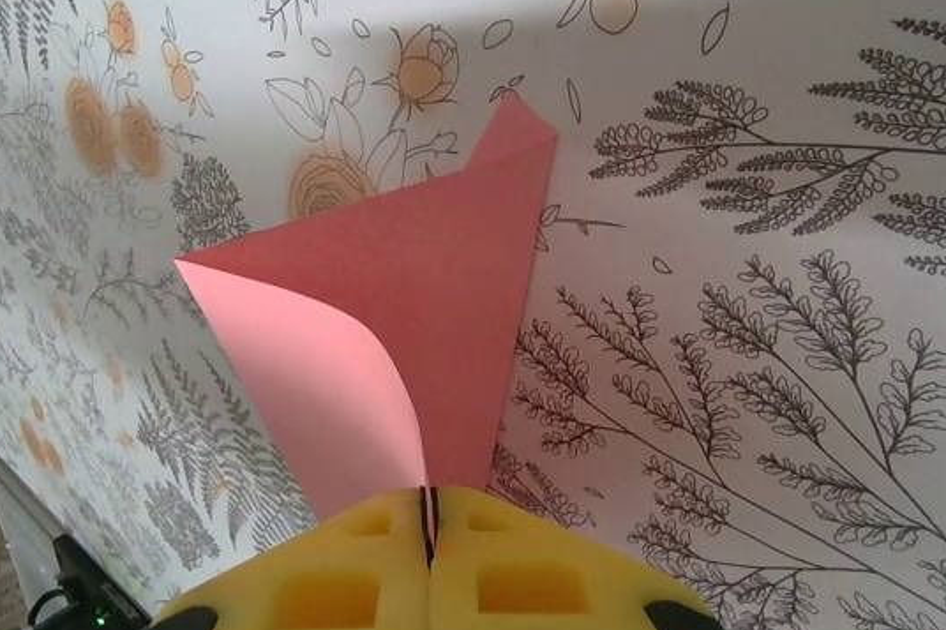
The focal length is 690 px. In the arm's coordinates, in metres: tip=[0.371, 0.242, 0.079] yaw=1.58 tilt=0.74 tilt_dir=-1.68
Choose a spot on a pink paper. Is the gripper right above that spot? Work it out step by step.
Pink paper: pixel (366, 318)
Spot straight below the gripper: (645, 347)
Offset right in the image: about -0.032 m
Offset up in the image: about 0.013 m
Image right, in the arm's axes = (cos(yaw), sin(yaw)) = (cos(1.58), sin(1.58)) = (-0.009, 1.000)
Image up, in the arm's axes = (-sin(yaw), cos(yaw)) = (-1.000, -0.009)
Move = offset right * image right + offset up * image up = -0.032 * (-0.009, 1.000) + 0.013 * (-1.000, -0.009) = (-0.013, -0.032) m
Target = tip + move = (0.371, 0.242) + (-0.013, -0.032) = (0.358, 0.210) m
Distance to move = sqrt((-0.013)^2 + (-0.032)^2) = 0.035 m
Lined up (within 0.02 m)? 0.035 >= 0.02, so no
